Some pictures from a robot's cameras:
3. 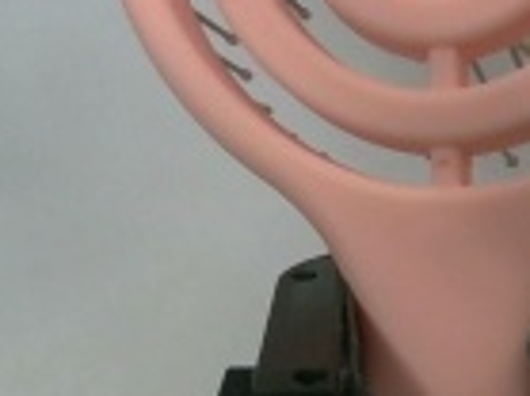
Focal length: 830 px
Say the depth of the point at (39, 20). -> 27.8 cm
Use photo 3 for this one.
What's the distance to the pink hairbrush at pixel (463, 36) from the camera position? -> 7.1 cm
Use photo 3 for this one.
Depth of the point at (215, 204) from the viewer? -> 22.7 cm
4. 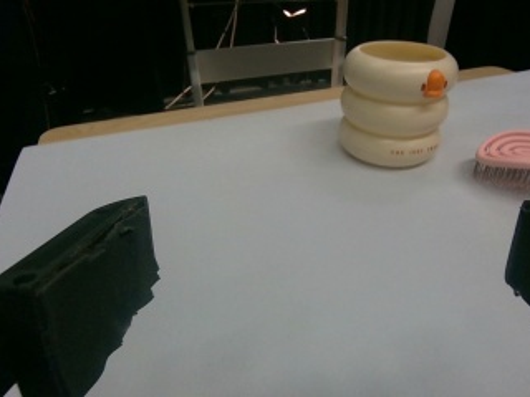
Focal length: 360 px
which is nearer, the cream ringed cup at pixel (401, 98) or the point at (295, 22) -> the cream ringed cup at pixel (401, 98)
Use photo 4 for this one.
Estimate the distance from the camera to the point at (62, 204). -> 31.4 cm
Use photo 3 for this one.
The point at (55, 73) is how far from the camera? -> 26.4 cm
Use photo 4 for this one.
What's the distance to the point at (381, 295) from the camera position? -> 21.9 cm
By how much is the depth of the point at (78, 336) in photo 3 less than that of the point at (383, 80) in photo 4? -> 8.1 cm
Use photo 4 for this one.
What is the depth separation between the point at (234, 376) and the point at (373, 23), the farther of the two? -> 159.4 cm
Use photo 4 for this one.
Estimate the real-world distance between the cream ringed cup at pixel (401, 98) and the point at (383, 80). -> 2.2 cm
